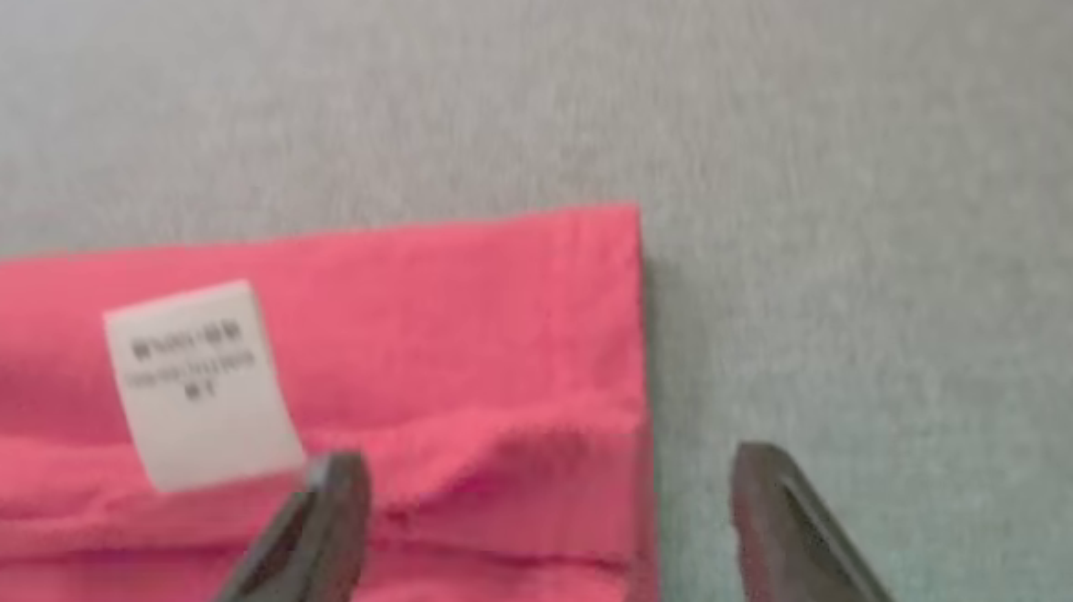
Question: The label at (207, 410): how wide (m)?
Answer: It's about 0.026 meters across.

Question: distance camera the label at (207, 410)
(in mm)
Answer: It's about 144 millimeters away.

